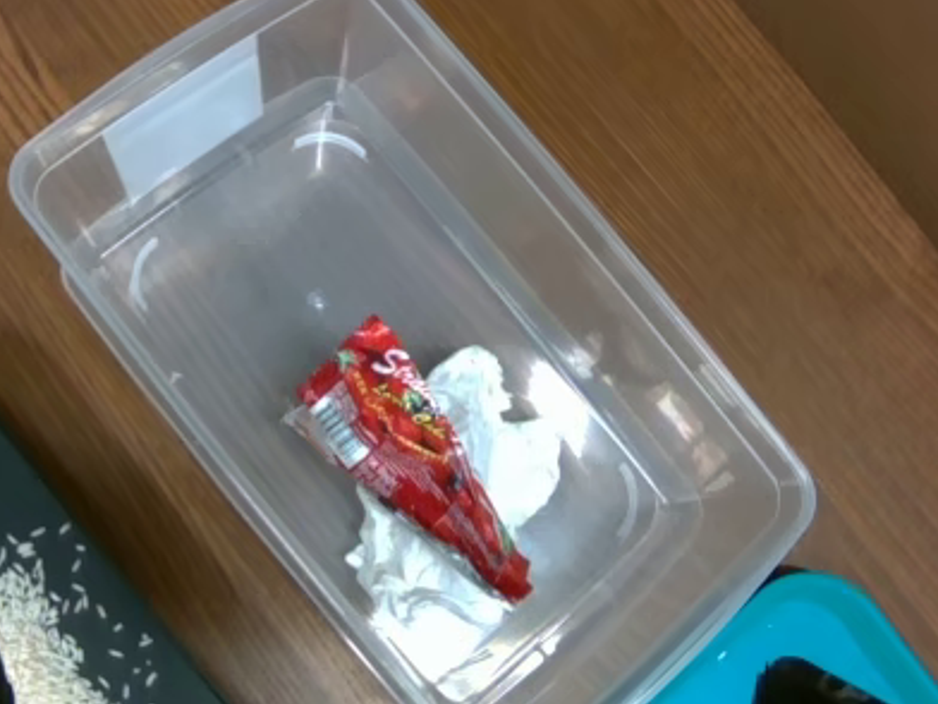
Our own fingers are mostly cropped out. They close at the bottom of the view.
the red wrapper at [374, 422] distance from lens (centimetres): 34.0
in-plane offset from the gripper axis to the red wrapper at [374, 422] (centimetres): 0.4 to the left, 8.1 down
